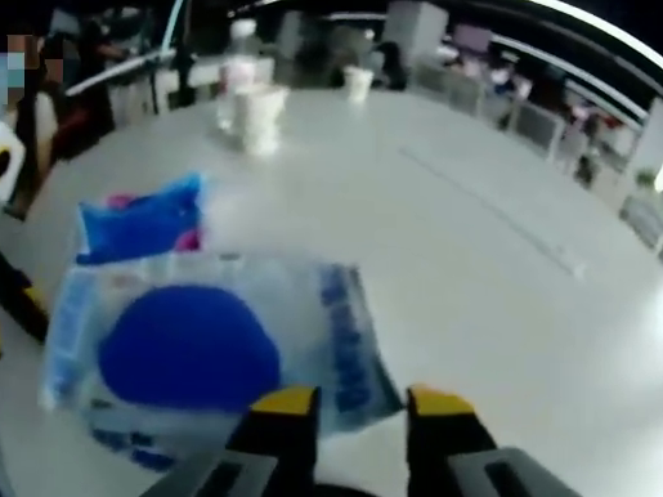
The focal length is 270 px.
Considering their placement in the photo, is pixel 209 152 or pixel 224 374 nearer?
pixel 224 374

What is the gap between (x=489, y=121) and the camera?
1.84 metres

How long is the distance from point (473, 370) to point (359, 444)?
0.08 m

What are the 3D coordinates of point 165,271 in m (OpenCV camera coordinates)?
(-0.109, 0.013, 0.155)

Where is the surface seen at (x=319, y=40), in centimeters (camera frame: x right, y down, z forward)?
(-30.0, -362.1, 375.5)

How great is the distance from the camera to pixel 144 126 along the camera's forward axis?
1.397 ft

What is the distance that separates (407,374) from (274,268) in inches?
3.98

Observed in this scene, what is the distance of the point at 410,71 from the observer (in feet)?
7.60

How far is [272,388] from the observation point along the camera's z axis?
0.383 feet

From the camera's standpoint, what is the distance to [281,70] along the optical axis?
407.9cm

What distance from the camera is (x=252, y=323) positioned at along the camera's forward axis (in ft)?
0.46

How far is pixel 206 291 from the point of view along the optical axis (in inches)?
5.84

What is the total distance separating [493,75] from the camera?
242.1 centimetres

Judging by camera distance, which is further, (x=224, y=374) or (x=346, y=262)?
(x=346, y=262)

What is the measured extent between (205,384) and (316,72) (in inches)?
202.89

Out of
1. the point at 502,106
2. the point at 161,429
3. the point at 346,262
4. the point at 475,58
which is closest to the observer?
the point at 161,429

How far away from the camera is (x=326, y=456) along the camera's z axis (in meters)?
0.10

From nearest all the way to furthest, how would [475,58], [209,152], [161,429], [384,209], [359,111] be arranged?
[161,429] → [384,209] → [209,152] → [359,111] → [475,58]

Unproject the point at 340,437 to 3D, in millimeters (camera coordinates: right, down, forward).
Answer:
(2, 91, 110)

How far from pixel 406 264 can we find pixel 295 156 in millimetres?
202

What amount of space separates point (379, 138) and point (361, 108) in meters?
0.20

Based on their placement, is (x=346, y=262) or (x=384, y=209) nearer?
(x=346, y=262)

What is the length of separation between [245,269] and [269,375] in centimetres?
6.9
